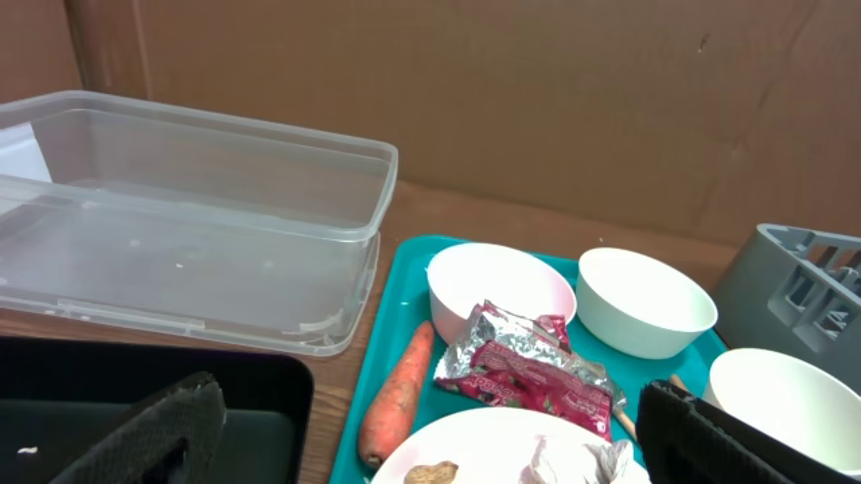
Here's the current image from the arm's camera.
Input: Counting everything to the gripper's left as seen by the camera, is the red shiny snack wrapper one of the things counted?
Output: no
Input: If the robot's leftward approach in the camera view was meant to end in line with the red shiny snack wrapper, which error did it make, overshot or stopped short?
Output: overshot
Input: Which way should the gripper drift, left or right, to bump into the white bowl at <670, 311>?
Output: right
Input: After a horizontal flip (left swapped with right), which half of the image would the white bowl at <670, 311> be in, left or right?
Output: left
